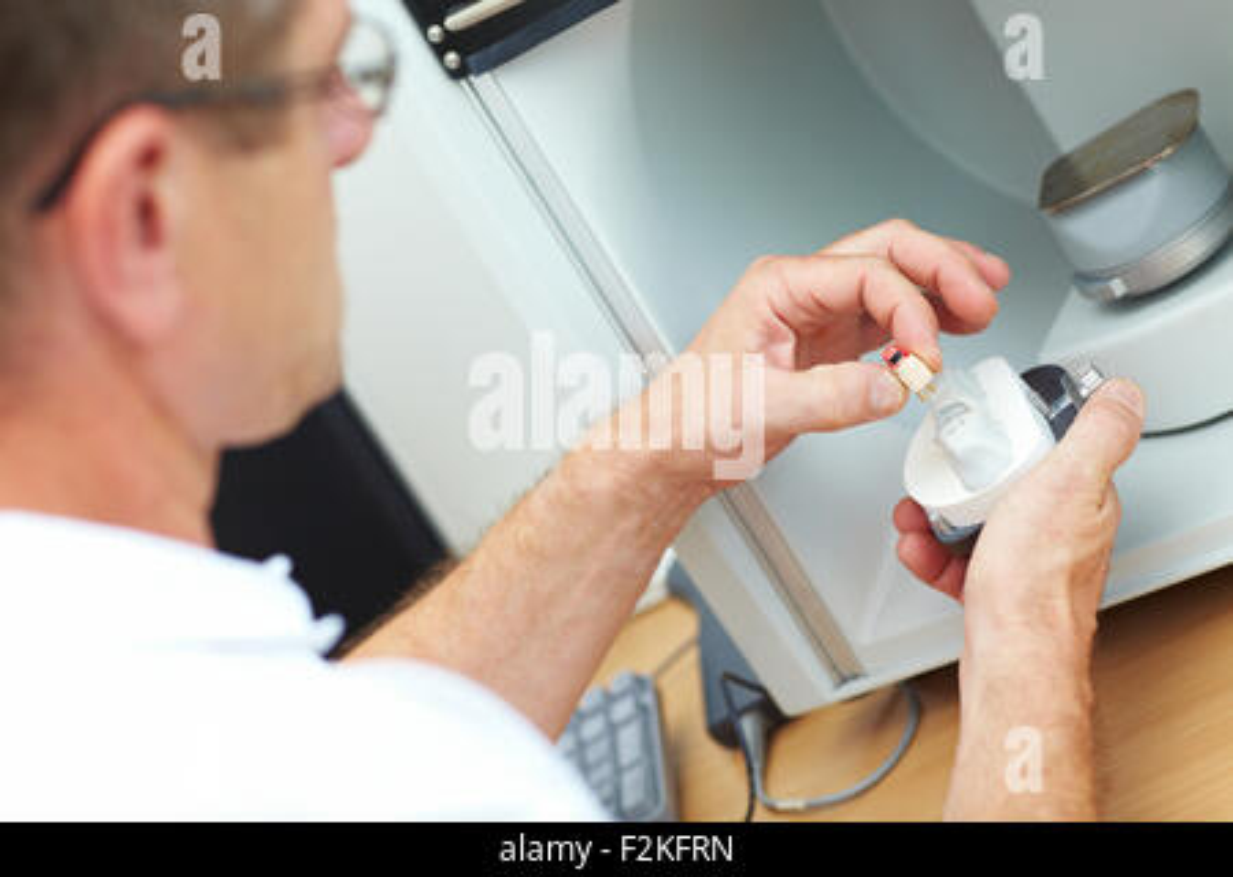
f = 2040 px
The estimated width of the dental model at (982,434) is 8 centimetres.
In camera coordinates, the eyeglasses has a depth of 77 centimetres.
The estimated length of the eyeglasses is 16 centimetres.
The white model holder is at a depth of 91 centimetres.
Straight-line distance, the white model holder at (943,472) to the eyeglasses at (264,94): 34 centimetres.
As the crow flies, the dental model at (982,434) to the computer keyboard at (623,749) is 35 centimetres.
